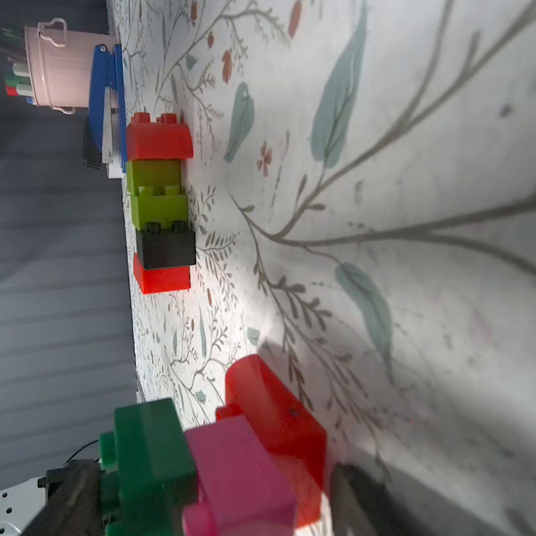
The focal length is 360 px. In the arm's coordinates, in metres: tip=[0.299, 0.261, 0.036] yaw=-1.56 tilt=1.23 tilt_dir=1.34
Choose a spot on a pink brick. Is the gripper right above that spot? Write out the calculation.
Pink brick: at (239, 523)
Where the gripper would land: (223, 485)
Error right in the picture ≈ 0.016 m
Error up in the picture ≈ 0.005 m, after correcting for the viewing angle (in raw pixels, the point is below the landing spot)
Picture right, in the arm's axes = (cos(yaw), sin(yaw)) = (cos(-1.56), sin(-1.56)) = (0.011, -1.000)
Picture up, in the arm's axes = (-sin(yaw), cos(yaw)) = (1.000, 0.011)
Move = error right · picture right + error up · picture up = 0.016 · (0.011, -1.000) + 0.005 · (1.000, 0.011) = (0.005, -0.016) m
Goal = tip + move = (0.299, 0.261) + (0.005, -0.016) = (0.304, 0.245) m
Distance to move = √(0.005² + (-0.016)²) = 0.017 m
Lined up (within 0.02 m)? 0.017 < 0.02, so yes
